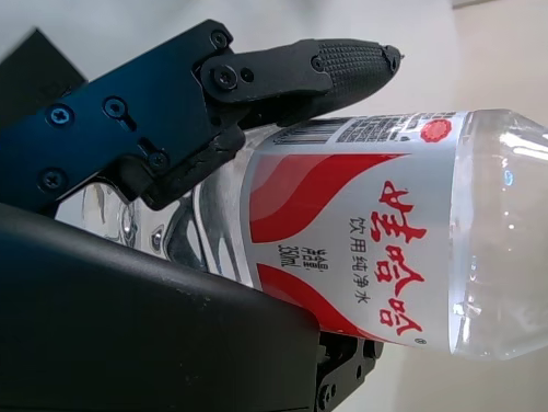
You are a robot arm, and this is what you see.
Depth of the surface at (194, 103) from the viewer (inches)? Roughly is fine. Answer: Maybe 3 inches.
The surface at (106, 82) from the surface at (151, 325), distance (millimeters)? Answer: Estimated: 44 millimeters.
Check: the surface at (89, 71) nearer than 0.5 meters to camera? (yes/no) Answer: yes
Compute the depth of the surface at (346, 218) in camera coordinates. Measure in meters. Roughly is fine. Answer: Roughly 0.08 meters from the viewpoint.
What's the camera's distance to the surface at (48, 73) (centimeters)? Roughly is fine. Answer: 19 centimeters from the camera.
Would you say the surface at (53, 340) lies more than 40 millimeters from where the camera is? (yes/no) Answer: yes
